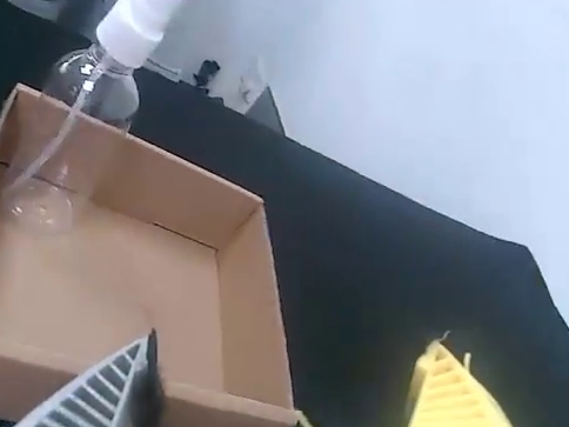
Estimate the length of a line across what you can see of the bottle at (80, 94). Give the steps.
Actual size ~ 4.2 cm
Edges: (47, 79), (132, 118)
Size in pixels = sqrt((132 - 47)**2 + (118 - 79)**2) = 94 px
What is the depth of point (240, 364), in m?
0.294
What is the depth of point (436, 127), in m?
0.942
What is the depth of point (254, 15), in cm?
174.2
